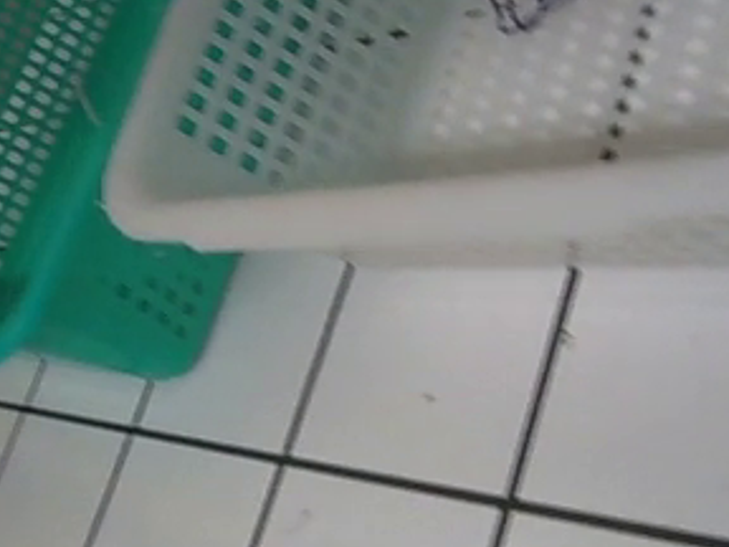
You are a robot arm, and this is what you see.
- Depth comparison between point (x=148, y=224) and point (x=59, y=3): which is farther?
- Point (x=59, y=3)
- Next: point (x=158, y=82) or point (x=641, y=216), which is closer to the camera?
- Point (x=641, y=216)
- Looking at this photo, what's the depth of point (x=269, y=358)?
- 41 centimetres
- the camera and point (x=421, y=436) less than 50 centimetres apart?
- Yes
- How far is it from point (x=335, y=122) over to point (x=158, y=82)?
- 8 centimetres
- Kindly provide the distance between point (x=269, y=358) and point (x=421, y=436).
- 9 centimetres
- what is distance of point (x=335, y=122) to the camera
- 40 centimetres
